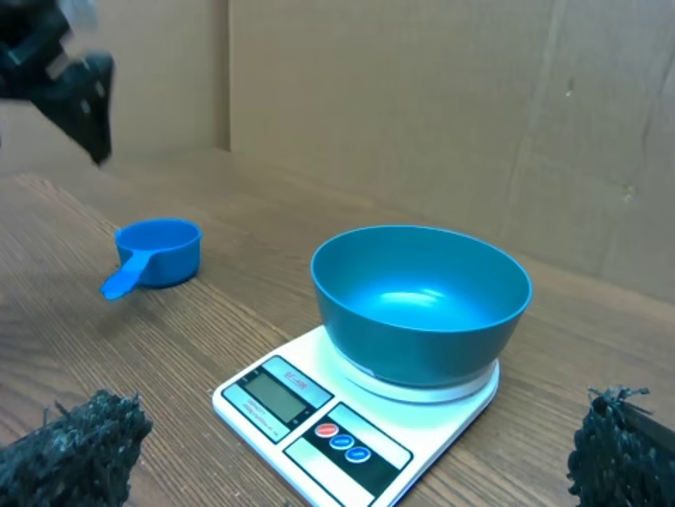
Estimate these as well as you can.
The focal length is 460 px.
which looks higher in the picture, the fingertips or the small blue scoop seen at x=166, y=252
the small blue scoop seen at x=166, y=252
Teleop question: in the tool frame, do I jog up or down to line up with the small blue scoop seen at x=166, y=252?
down
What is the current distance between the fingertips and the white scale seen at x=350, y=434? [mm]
227 mm
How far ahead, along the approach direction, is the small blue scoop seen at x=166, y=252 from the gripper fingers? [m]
0.354 m
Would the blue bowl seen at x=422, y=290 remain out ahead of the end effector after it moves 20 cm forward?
yes
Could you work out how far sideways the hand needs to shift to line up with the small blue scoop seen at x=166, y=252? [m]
left 0.207 m
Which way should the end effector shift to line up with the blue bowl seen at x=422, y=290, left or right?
right
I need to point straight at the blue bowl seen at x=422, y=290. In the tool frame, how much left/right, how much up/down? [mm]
right 52 mm, down 138 mm
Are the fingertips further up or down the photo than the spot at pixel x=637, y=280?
down
